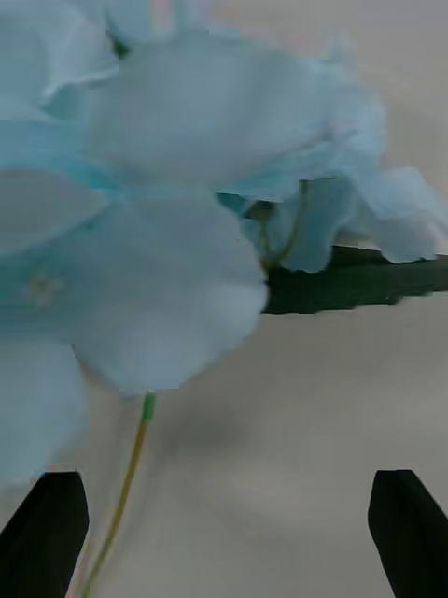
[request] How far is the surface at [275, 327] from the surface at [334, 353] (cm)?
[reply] 2.7
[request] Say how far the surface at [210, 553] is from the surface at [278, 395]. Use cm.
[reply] 9.0
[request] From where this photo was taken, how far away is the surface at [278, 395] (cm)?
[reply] 16.2
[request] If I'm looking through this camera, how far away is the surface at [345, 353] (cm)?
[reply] 15.6
